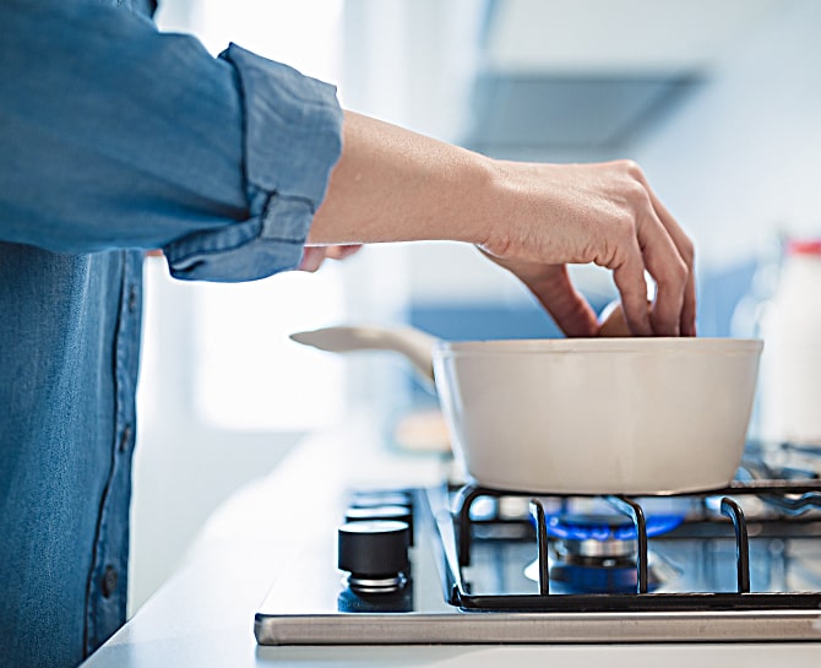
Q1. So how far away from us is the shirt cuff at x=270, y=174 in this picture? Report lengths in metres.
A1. 0.663 metres

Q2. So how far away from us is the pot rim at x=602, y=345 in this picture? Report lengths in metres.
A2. 0.793 metres

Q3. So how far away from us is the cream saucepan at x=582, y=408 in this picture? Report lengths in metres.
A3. 0.801 metres

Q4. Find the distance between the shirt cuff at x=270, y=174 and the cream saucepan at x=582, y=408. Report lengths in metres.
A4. 0.247 metres

